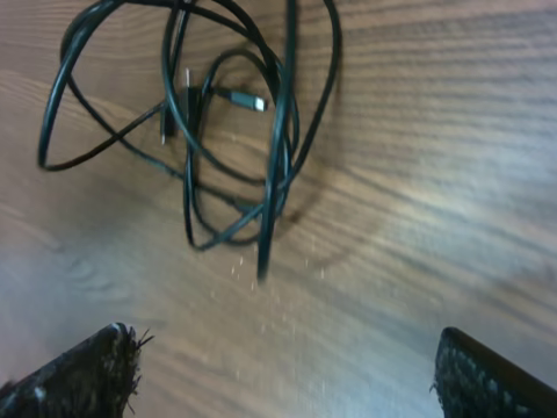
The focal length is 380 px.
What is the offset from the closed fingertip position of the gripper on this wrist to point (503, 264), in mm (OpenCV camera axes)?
(105, -8, 81)

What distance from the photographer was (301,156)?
0.233 m

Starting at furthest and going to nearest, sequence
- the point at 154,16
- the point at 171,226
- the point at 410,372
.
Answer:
the point at 154,16, the point at 171,226, the point at 410,372

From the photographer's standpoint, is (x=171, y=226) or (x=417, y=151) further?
(x=171, y=226)

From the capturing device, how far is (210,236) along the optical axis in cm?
28.6

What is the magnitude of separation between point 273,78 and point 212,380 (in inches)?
8.70

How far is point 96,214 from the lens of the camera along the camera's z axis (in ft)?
1.233

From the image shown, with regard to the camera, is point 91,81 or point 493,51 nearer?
point 493,51

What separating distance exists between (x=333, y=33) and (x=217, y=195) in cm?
13.8

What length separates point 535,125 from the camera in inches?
6.70

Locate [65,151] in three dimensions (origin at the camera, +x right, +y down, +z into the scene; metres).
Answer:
(-0.231, -0.063, 0.414)

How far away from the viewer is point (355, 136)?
222 mm

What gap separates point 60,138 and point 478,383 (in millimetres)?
461

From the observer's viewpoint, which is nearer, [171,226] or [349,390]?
[349,390]

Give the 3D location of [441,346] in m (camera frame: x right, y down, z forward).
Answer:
(0.040, 0.034, 0.091)

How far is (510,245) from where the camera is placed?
0.572 ft

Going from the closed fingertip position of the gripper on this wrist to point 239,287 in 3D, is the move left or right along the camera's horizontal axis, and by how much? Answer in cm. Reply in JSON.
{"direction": "left", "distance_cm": 3.0}

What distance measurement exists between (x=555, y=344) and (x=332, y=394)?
0.398 feet

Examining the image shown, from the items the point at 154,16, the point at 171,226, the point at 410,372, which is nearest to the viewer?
the point at 410,372

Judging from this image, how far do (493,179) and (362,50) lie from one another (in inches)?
4.15

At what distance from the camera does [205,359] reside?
284 millimetres

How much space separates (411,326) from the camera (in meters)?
0.199

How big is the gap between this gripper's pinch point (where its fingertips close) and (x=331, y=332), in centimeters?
14.1

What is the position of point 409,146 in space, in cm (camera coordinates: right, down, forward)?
(7.2, -3.4, 20.4)

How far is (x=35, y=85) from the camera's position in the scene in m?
0.463

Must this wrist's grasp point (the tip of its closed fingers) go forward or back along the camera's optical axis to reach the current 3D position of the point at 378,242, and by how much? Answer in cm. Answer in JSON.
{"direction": "forward", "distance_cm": 11.7}

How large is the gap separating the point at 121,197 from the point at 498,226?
0.307 m
